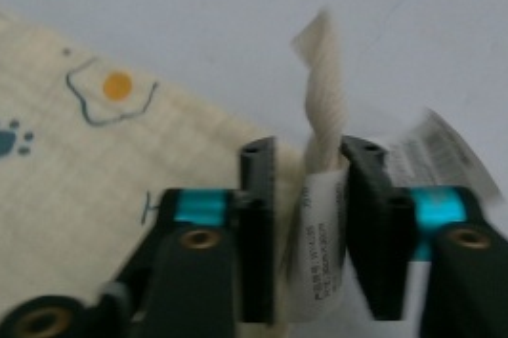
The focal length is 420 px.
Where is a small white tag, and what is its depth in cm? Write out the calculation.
Position in the image: (317, 256)
Endpoints: (293, 243), (345, 245)
Span in pixels = √((345 − 293)² + (245 − 243)²) = 52 px
Actual span ≈ 1.0 cm
Depth = focal length × actual span / span in pixels = 420 × 1.0 / 52 = 8.1 cm
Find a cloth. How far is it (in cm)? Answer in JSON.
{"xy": [31, 142], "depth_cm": 12.7}
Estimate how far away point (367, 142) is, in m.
0.096
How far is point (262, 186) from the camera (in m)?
0.080
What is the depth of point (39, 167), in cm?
12.4
